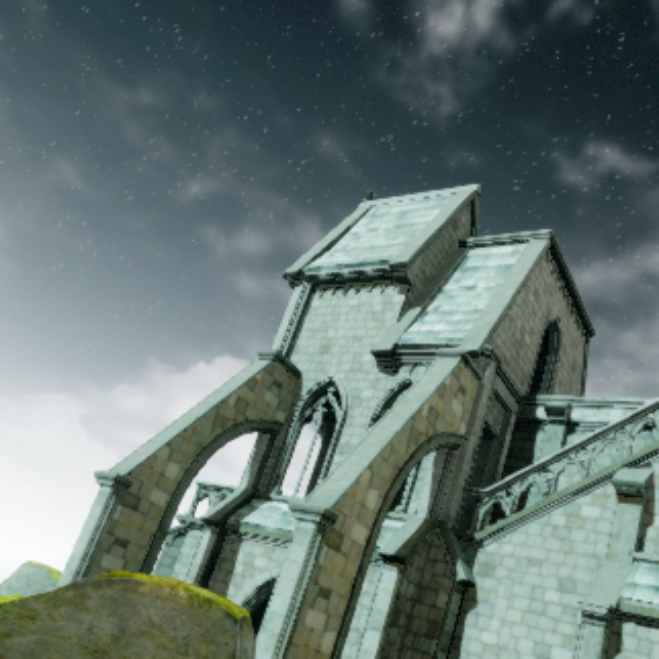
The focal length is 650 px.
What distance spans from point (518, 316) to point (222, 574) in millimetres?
12613

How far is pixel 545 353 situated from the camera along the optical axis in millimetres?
29237

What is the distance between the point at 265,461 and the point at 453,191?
13030 mm

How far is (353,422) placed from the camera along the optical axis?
2078 cm

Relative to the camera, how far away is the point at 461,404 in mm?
17974

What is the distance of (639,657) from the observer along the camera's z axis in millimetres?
12180

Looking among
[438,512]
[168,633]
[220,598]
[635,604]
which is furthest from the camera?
[438,512]

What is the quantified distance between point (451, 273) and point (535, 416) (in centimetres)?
625

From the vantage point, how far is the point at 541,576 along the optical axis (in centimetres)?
1528

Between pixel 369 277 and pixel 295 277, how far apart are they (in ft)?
10.3

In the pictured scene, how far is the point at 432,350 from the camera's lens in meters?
20.2

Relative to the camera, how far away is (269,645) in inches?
476

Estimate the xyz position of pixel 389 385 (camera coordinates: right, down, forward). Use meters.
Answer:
(1.97, 1.87, 20.76)

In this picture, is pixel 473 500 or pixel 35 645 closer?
pixel 35 645

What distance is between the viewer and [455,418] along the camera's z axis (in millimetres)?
17683

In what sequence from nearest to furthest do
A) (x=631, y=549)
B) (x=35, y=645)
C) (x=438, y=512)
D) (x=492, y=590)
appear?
(x=35, y=645), (x=631, y=549), (x=492, y=590), (x=438, y=512)

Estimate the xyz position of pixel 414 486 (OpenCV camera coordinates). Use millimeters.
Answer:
(2460, 4510, 18154)

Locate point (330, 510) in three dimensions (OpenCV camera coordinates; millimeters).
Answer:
(37, 3770, 13170)

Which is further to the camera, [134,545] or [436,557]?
[134,545]

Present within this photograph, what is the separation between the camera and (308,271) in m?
25.5

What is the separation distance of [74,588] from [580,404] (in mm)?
17440

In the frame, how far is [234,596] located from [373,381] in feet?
26.0

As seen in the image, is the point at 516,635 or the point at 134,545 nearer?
the point at 516,635
